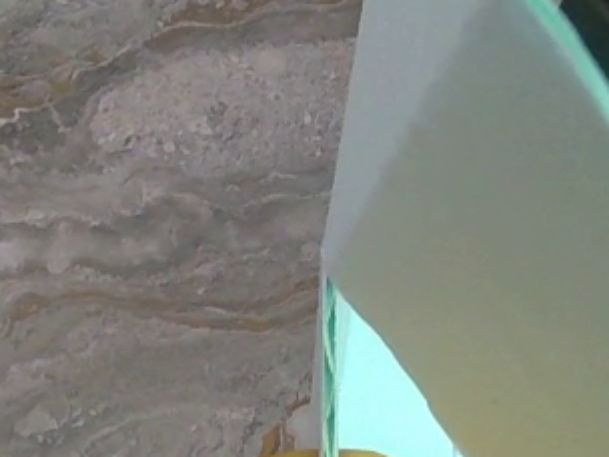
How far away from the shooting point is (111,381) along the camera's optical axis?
0.709 ft

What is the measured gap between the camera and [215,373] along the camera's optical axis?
0.716ft

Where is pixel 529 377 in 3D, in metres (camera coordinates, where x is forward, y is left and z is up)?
(0.068, -0.019, -0.013)

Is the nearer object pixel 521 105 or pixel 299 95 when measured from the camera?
pixel 521 105

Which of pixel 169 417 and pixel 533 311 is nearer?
pixel 533 311

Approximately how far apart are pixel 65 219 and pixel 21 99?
5.0 centimetres

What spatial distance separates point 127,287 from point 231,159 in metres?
0.053

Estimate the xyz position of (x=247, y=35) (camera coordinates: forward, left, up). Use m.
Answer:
(0.276, 0.020, 0.068)

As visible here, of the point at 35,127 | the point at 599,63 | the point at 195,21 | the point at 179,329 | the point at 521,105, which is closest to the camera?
the point at 521,105

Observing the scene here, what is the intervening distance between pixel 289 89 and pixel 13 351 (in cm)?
12.0

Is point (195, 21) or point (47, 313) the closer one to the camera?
point (47, 313)

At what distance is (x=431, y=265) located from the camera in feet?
0.221

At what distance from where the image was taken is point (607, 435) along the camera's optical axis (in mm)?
65

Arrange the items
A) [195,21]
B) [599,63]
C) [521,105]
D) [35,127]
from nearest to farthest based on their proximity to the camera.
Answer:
[521,105], [599,63], [35,127], [195,21]

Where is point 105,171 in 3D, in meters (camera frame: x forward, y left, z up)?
(0.248, 0.063, 0.018)

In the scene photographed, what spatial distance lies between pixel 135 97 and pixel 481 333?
213mm

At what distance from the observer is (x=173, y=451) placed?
20.8 cm

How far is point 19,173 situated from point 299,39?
105 mm

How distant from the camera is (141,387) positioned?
21.6 centimetres

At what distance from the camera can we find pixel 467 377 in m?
0.074

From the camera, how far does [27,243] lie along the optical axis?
23.5 cm

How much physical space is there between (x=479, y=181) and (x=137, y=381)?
17.5 cm

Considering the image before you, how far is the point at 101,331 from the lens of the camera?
22.3 cm
